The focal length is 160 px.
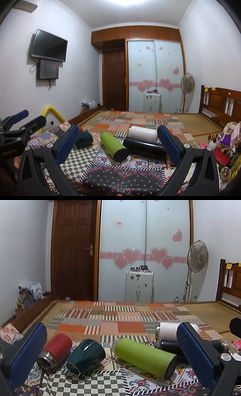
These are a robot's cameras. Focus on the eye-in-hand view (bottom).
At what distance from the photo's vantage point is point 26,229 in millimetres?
1727

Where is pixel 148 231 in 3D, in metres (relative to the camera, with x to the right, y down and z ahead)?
(0.436, -0.980, 2.177)

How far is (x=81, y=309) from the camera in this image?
1.302m

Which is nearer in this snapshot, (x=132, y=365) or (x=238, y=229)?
(x=132, y=365)

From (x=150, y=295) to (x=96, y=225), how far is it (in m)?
1.243

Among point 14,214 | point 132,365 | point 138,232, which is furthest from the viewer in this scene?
point 138,232

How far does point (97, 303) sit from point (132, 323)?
19.72 inches

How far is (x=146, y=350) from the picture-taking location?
368mm

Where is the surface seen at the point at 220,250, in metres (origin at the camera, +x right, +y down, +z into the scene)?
(1.269, -0.545, 1.608)

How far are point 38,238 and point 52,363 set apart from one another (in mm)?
2492

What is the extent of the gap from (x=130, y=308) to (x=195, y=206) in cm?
200.3

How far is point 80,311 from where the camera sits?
4.176ft

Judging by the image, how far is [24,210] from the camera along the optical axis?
1547mm

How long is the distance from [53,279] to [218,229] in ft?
9.486

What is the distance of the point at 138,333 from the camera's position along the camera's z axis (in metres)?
0.956

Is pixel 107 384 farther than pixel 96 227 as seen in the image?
No

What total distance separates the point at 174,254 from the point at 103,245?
43.87 inches

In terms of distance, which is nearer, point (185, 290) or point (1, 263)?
point (1, 263)

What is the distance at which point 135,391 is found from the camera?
0.980 feet

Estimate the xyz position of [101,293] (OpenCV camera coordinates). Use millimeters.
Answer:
(-292, -67, 2363)

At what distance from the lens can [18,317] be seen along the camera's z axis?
765 millimetres

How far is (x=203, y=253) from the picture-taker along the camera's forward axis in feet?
5.908

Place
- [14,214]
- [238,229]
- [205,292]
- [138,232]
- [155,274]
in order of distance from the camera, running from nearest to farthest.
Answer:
[238,229] < [14,214] < [205,292] < [138,232] < [155,274]
